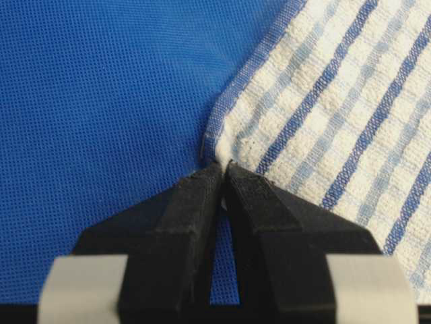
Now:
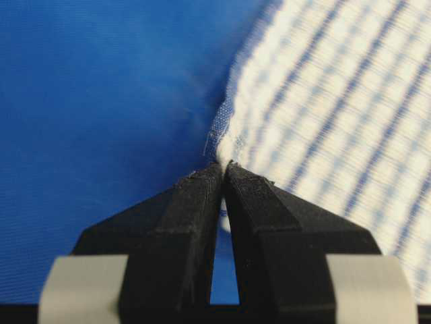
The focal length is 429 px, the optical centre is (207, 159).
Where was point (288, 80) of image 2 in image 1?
[340, 57]
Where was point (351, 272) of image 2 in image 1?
on the gripper
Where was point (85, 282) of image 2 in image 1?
on the gripper
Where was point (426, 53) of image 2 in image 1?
out of view
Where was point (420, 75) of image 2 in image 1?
out of view
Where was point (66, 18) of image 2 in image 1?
out of view
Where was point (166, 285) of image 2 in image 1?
on the gripper
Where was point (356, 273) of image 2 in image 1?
on the gripper
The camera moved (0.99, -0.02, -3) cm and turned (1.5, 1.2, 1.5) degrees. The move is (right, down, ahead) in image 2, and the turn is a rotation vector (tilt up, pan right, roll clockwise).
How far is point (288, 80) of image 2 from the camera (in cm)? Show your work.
In image 1: (340, 57)
Lens distortion: small
With the camera's turn undone = (340, 57) rotated by (-1.5, -1.2, -1.5) degrees = (327, 66)
Shift in x = 327 − 288 = 39 px
Pixels from centre = 327 − 207 = 120 px
Depth = (focal length × move right − pixels from centre × move ahead) / shift = (429 × 0.99 − 120 × (-3)) / 39 = (424.71 − (-360)) / 39 = 784.71 / 39 = 20.1 cm
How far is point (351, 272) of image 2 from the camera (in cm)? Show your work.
In image 1: it moves with the camera, so can't triangulate
Depth by eye ≈ 6.8 cm
